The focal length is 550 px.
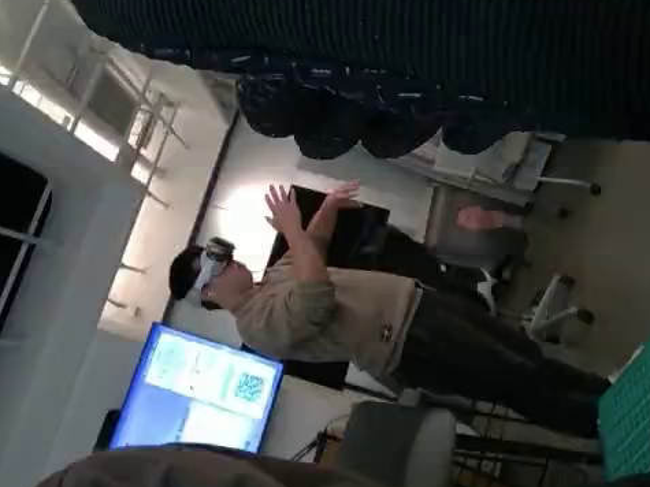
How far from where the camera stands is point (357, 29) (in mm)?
75

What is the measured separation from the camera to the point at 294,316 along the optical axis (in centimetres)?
138.4

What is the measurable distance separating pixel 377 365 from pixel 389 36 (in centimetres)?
139.0

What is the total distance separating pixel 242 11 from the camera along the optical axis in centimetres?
7.9

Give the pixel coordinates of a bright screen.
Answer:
(203, 386)

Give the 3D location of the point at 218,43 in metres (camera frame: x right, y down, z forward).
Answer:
(-0.017, -0.031, 0.084)

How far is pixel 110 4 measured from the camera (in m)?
0.09

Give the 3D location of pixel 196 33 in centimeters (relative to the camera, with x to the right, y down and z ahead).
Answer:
(-2.0, -3.3, 8.4)

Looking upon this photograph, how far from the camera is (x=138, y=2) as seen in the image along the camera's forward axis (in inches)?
3.29

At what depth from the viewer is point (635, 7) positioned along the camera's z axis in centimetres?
6.0

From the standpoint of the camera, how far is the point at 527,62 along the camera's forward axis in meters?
0.07

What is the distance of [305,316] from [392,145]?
49.78 inches

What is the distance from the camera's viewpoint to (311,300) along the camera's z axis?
1369 millimetres
